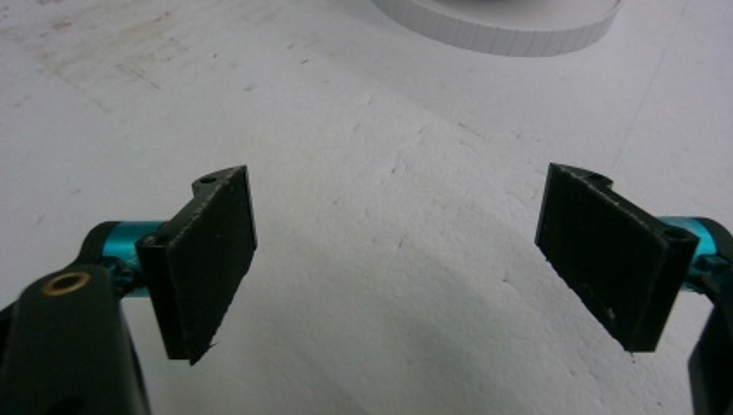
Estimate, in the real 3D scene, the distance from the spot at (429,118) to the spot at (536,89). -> 6.4 cm
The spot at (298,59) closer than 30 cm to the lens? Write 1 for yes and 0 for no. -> 1
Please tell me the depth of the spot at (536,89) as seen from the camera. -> 19.0 cm
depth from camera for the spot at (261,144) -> 15.4 cm
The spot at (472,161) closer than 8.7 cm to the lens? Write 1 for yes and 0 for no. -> 0
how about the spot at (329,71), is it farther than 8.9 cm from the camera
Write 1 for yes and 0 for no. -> 1
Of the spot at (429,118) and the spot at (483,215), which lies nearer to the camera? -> the spot at (483,215)
